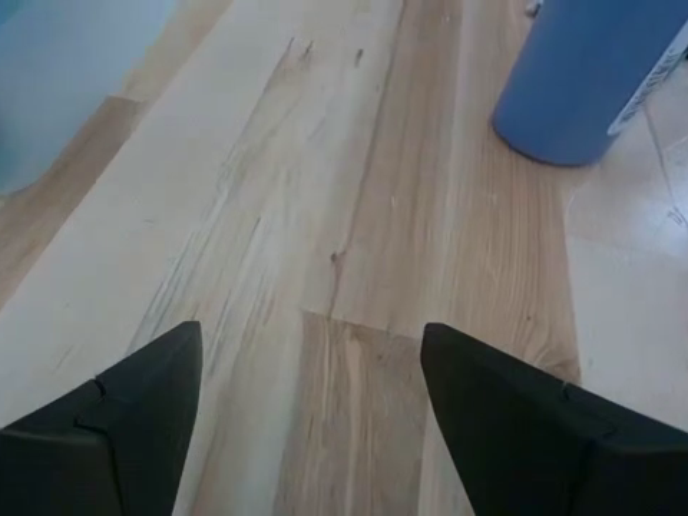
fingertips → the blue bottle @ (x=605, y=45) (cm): 14
